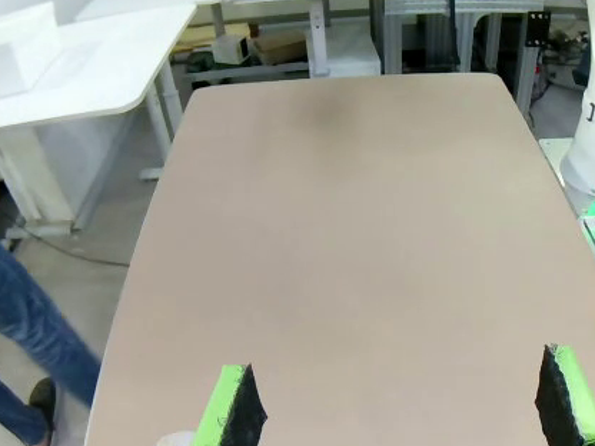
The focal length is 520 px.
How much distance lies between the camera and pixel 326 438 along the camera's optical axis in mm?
467

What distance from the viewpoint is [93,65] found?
1207mm

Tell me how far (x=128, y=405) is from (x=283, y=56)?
2174 mm

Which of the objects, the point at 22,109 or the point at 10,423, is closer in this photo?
the point at 22,109

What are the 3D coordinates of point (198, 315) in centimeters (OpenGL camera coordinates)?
(-11.8, -10.8, -59.6)

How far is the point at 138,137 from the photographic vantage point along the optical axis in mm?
2654

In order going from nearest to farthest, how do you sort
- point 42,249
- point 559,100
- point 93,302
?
point 93,302 < point 42,249 < point 559,100

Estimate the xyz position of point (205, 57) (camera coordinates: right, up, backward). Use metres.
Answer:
(-0.481, 0.831, -2.523)

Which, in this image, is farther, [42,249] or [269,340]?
[42,249]

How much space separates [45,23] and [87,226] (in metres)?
1.065

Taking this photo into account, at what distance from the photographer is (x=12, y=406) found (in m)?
1.268

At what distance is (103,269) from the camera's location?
197.6cm

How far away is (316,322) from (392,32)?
155.4 centimetres

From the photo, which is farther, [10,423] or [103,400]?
[10,423]

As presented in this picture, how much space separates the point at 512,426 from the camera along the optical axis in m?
0.445

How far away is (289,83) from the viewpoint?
96.8cm

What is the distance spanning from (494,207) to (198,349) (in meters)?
0.423

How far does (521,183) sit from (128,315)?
1.849 feet

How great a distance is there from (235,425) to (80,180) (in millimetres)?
2295

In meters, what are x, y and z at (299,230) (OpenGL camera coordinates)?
(0.003, -0.010, -0.679)

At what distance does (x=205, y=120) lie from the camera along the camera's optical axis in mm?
908

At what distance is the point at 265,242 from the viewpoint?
0.671m

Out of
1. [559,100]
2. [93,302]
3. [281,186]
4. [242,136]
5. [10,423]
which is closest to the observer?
[281,186]
